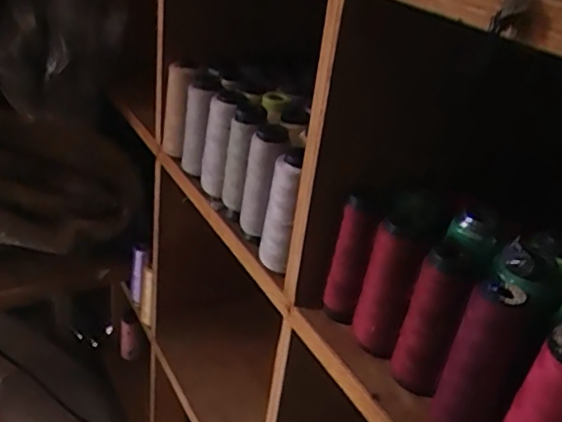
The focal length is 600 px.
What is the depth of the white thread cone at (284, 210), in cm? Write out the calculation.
Edge pixels: (290, 148), (270, 270)
Physical span: about 10.9 cm
Apparent span = sqrt((290 - 270)^2 + (270 - 148)^2) = 124 px
Distance = focal length * physical span / apparent span = 600 * 10.9 / 124 = 52.7 cm
